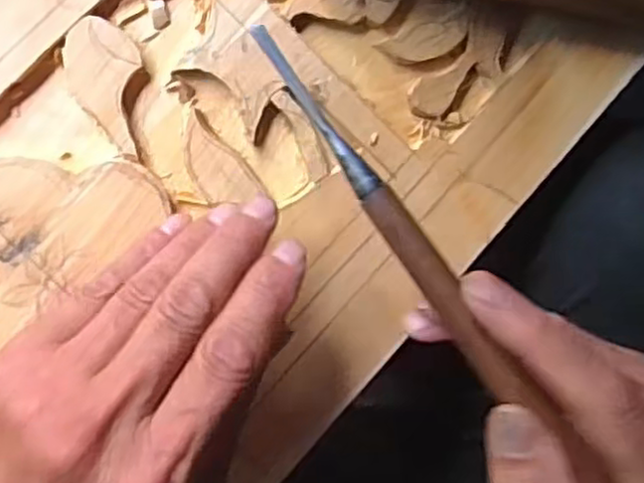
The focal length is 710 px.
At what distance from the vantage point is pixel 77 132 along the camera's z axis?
30.5 cm

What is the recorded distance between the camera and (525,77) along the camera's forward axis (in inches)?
13.26

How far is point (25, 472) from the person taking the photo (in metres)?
0.238

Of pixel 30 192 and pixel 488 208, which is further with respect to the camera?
pixel 488 208

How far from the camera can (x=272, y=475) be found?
33.5 centimetres

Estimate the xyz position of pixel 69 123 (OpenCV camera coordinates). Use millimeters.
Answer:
(-111, -52, 303)

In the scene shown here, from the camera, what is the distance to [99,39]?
29.4cm

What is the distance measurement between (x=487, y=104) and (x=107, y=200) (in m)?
0.180

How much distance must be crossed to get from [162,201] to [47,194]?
48 mm

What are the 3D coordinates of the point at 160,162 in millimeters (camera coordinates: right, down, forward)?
(-72, -36, 314)

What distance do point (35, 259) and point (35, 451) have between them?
0.093 m

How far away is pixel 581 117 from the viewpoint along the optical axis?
1.121 ft

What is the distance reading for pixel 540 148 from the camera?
34.1 cm

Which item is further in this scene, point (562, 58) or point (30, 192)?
point (562, 58)

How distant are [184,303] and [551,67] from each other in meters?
0.207

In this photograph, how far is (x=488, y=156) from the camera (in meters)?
0.338

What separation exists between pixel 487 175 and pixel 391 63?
2.73 inches

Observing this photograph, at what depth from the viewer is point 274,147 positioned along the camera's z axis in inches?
12.69

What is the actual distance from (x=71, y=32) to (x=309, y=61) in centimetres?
10.5

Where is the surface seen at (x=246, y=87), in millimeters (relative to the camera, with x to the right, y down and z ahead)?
(-34, -69, 310)
